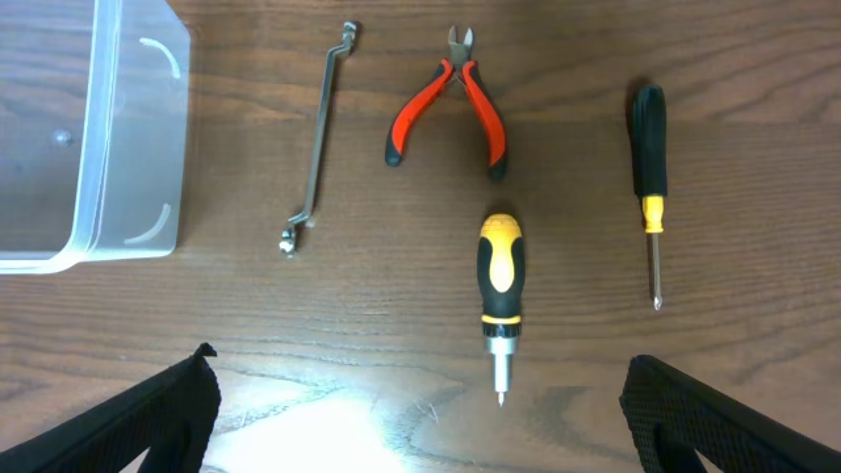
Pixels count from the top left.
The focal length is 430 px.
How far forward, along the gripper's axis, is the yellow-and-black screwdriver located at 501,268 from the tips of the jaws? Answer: 15.3 centimeters
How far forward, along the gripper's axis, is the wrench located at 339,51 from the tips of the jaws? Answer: 25.0 centimeters
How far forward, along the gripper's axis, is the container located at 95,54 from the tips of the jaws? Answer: 13.9 centimeters
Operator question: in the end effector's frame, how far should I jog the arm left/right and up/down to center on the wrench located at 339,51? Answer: Left by 5.5 centimeters, then up by 6.4 centimeters
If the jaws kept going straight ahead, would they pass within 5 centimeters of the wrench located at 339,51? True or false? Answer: False
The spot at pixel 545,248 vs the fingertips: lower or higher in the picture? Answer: Higher
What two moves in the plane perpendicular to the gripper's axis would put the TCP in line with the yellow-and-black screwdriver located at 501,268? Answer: Right by 5.0 centimeters, then down by 5.4 centimeters
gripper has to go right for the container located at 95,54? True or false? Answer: False
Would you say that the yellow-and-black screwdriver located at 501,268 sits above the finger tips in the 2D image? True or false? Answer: True
